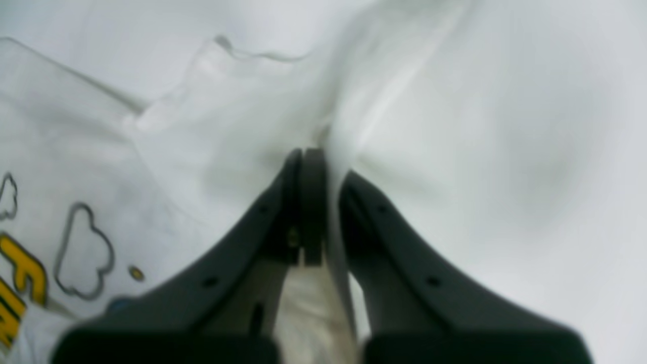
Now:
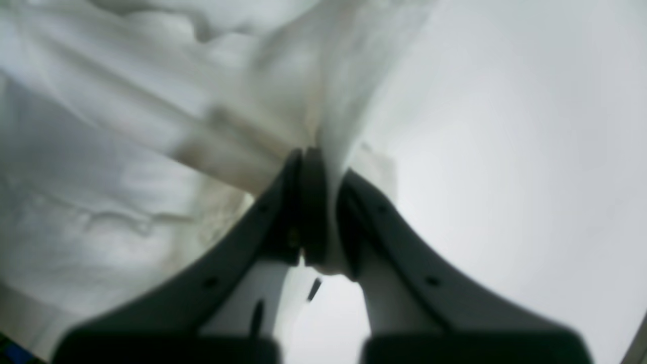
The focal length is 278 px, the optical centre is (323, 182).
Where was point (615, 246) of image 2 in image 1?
out of view
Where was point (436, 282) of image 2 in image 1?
on the gripper
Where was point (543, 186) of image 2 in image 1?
out of view
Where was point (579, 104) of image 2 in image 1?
out of view
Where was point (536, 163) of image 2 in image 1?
out of view
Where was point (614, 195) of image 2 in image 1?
out of view
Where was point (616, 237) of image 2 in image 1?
out of view
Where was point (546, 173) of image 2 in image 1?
out of view
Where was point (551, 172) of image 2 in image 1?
out of view
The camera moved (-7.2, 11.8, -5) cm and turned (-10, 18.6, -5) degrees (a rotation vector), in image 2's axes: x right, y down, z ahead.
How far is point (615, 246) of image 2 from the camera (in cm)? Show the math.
Same point in image 1: out of view, so can't triangulate
Depth ≈ 24.8 cm
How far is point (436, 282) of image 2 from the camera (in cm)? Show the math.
Same point in image 1: it moves with the camera, so can't triangulate
Depth ≈ 5.7 cm
